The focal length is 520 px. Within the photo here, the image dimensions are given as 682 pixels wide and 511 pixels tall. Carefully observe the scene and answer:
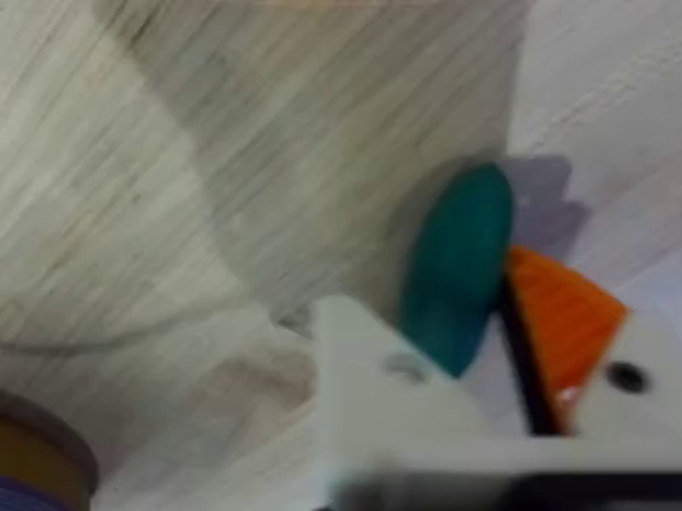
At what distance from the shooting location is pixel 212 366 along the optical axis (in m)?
0.207

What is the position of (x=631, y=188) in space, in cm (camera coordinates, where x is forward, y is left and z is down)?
(19.0, -10.5, -2.4)

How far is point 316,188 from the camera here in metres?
0.172

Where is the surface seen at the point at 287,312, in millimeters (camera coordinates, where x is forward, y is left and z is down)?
(198, 21, 22)

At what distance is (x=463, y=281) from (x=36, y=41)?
147 mm

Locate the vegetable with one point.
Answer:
(461, 270)

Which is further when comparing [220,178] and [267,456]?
[267,456]

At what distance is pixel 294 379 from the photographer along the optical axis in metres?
0.217

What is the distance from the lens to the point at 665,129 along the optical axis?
0.179m

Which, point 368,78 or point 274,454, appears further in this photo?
point 274,454

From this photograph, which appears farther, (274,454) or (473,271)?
(274,454)

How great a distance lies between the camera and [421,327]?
0.188 m

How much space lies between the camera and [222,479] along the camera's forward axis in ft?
0.800

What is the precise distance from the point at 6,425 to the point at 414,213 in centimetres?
18.2

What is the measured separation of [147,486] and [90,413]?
52 millimetres

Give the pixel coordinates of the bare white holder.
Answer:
(375, 391)

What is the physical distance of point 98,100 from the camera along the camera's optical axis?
0.149m

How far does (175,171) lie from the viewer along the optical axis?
163 mm

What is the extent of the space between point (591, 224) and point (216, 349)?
151 mm
